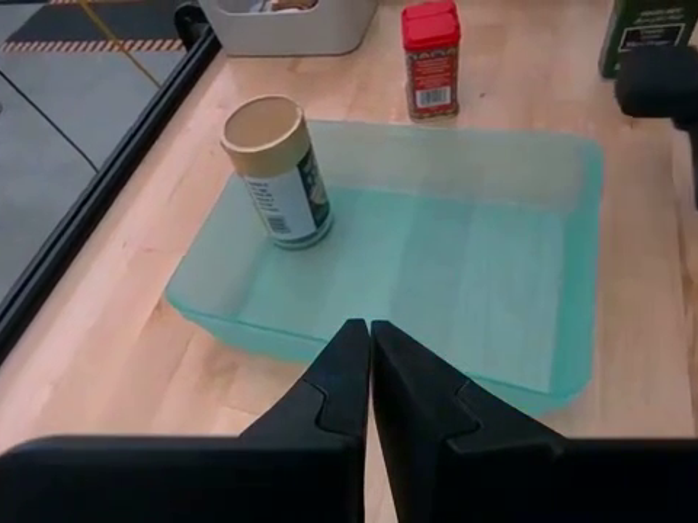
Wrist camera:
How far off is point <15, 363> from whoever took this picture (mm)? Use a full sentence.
The depth of point <15, 363> is 369 mm.
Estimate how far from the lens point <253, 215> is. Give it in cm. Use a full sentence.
The camera is separated from point <253, 215> by 38.9 cm.
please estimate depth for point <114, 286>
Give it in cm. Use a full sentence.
In this image, the depth of point <114, 286> is roughly 39.9 cm.
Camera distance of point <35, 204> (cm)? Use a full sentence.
The camera sees point <35, 204> at a depth of 177.7 cm.
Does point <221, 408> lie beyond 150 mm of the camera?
yes
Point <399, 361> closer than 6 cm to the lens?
no
